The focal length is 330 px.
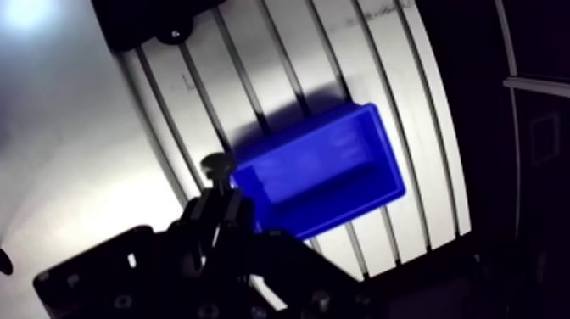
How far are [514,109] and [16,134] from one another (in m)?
1.883

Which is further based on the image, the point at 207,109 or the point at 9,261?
the point at 9,261

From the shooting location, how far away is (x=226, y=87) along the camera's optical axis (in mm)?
354

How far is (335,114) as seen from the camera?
0.320 meters

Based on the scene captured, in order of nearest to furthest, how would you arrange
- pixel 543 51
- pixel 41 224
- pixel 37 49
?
1. pixel 37 49
2. pixel 41 224
3. pixel 543 51

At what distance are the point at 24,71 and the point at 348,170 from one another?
0.451 m

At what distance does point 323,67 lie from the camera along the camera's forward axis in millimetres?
351

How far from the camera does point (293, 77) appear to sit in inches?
14.23

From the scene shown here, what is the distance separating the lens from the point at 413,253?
1.401 feet

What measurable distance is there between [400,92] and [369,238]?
19.3 cm

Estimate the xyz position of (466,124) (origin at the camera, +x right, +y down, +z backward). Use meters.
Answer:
(0.891, -0.212, -1.373)

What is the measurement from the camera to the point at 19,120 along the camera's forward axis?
33.9cm

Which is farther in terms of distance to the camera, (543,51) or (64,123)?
(543,51)

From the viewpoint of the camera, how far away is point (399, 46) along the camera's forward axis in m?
0.345

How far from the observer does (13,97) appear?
32.9 cm

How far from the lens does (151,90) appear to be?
1.155 ft

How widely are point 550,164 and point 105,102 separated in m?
1.933

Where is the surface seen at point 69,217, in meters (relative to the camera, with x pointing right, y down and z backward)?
(-0.298, 0.069, -0.382)

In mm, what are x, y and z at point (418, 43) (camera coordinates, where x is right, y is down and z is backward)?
(163, -149, -344)

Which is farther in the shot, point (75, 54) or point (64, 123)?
point (64, 123)

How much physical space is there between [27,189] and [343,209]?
0.437 metres

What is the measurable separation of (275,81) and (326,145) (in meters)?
0.094

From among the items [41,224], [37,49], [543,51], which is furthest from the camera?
[543,51]
